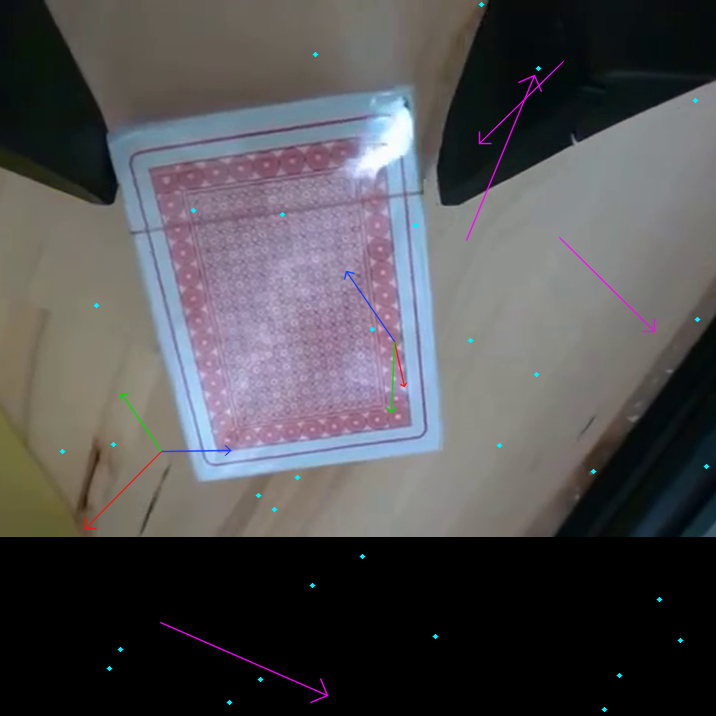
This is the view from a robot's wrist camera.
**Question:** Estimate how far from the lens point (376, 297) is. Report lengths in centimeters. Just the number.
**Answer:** 11.5

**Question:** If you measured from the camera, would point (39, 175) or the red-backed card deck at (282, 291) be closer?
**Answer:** point (39, 175)

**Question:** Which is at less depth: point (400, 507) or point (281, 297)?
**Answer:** point (281, 297)

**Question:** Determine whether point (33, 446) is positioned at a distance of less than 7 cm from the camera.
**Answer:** No.

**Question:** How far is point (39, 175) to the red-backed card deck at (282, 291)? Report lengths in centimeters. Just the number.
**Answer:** 5.5

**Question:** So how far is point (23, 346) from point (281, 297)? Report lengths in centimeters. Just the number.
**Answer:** 8.0

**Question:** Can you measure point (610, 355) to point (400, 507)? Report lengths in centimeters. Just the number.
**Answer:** 8.0

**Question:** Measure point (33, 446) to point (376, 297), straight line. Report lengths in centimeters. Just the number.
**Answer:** 11.6

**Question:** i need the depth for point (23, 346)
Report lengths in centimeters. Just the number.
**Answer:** 12.9

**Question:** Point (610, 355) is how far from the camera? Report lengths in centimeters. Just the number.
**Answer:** 14.7

